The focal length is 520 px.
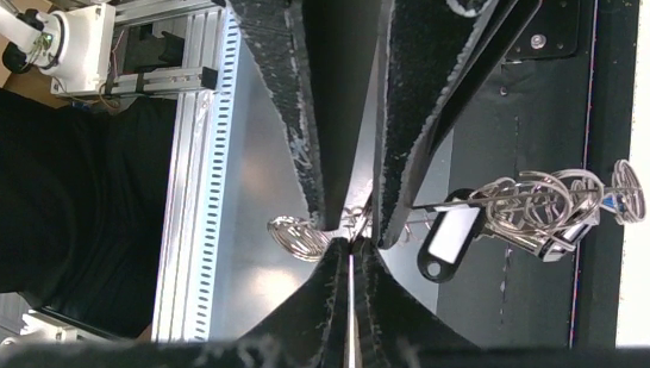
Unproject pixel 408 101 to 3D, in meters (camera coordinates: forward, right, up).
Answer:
(0.100, 0.016, 0.016)

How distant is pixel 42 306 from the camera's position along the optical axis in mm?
1005

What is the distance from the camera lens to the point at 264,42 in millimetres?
100

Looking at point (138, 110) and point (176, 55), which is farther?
point (138, 110)

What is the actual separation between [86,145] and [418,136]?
1018 mm

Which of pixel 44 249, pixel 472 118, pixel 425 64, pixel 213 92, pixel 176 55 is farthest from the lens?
pixel 44 249

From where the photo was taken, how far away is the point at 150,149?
0.95 meters

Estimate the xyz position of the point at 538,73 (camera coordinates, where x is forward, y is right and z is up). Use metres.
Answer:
(0.480, 0.206, 0.107)

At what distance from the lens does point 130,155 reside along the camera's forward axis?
986 millimetres

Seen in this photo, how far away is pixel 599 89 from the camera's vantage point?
451mm

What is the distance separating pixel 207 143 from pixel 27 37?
0.37 metres

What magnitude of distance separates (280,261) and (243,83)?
257mm

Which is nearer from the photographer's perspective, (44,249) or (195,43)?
(195,43)

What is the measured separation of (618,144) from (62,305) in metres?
0.98

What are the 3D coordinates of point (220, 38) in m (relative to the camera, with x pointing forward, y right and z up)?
(0.767, -0.153, 0.214)

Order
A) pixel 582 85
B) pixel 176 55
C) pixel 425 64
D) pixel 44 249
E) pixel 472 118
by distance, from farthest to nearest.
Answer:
pixel 44 249 > pixel 176 55 > pixel 472 118 > pixel 582 85 > pixel 425 64

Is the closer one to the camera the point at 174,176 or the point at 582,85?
the point at 582,85

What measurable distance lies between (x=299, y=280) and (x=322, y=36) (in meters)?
0.56

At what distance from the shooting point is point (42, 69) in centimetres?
88.9

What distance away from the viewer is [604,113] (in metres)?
0.45

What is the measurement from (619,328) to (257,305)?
1.403ft

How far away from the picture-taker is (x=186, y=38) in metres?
0.82

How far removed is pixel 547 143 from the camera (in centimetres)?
47.0
